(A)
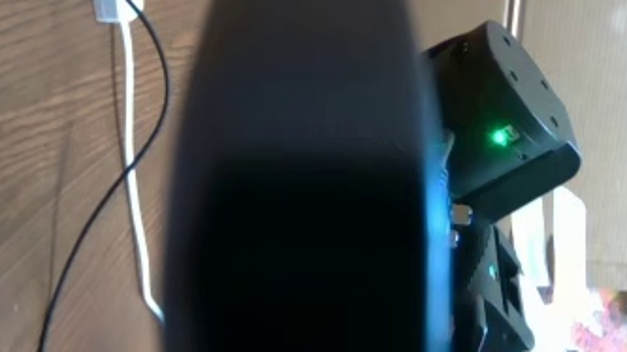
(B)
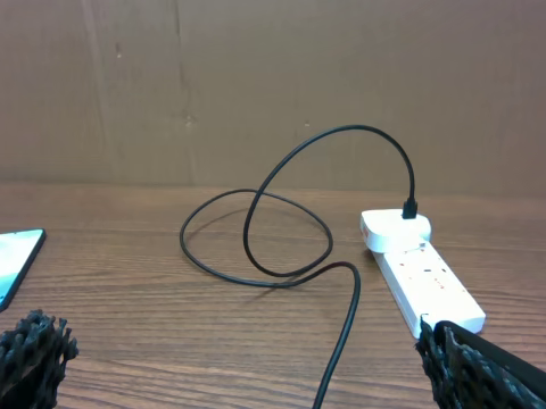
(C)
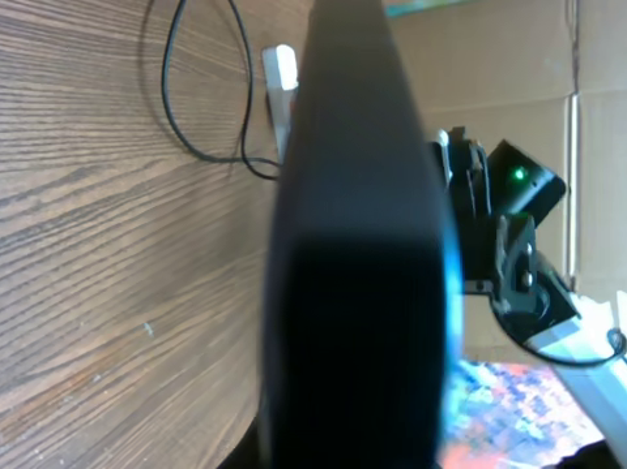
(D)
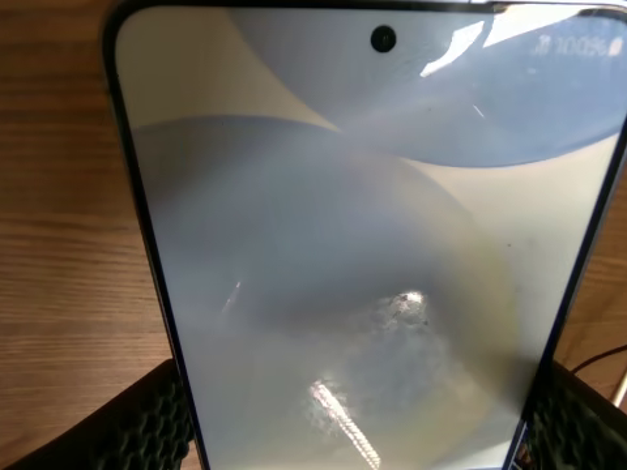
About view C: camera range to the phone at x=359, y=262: 0.045 m.
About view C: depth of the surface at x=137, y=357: 0.340 m.
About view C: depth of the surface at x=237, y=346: 0.473 m.
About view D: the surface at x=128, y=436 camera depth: 0.069 m.
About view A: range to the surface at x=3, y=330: 0.422 m.
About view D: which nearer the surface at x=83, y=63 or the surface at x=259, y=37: The surface at x=259, y=37.
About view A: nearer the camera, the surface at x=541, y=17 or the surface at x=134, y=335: The surface at x=134, y=335.
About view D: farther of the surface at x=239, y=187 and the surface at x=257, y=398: The surface at x=257, y=398.
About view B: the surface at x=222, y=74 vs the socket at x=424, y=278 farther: The surface at x=222, y=74.
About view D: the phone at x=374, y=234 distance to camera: 0.070 m.
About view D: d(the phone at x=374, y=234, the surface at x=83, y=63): 0.211 m.
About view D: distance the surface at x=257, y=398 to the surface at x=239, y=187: 0.046 m.
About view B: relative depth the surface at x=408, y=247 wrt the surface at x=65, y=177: -0.248 m.
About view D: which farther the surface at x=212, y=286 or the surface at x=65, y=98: The surface at x=65, y=98.
